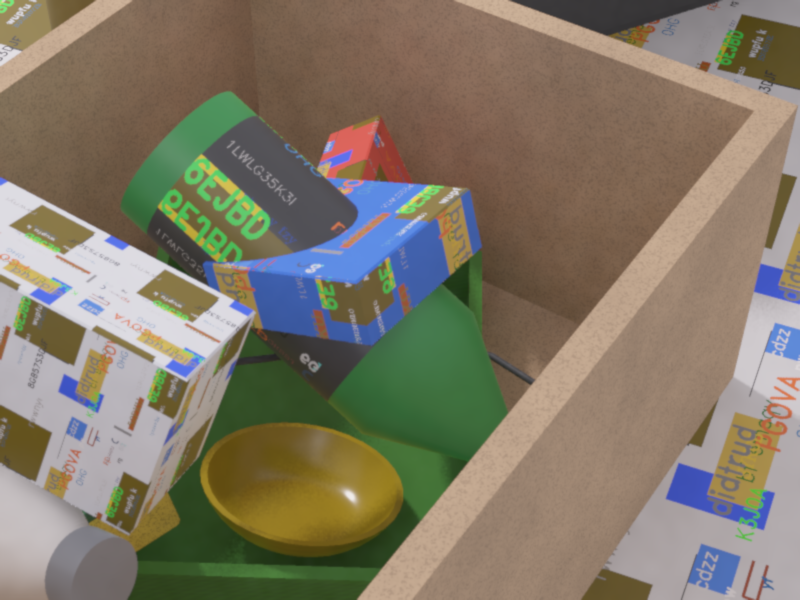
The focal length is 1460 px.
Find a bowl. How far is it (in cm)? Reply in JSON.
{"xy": [301, 488], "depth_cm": 67.4}
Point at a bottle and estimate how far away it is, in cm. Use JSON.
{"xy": [291, 208], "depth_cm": 57.6}
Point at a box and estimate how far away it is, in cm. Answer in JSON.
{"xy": [359, 264], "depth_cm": 55.0}
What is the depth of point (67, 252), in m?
0.509
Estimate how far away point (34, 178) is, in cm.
66.6
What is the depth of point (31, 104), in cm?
64.4
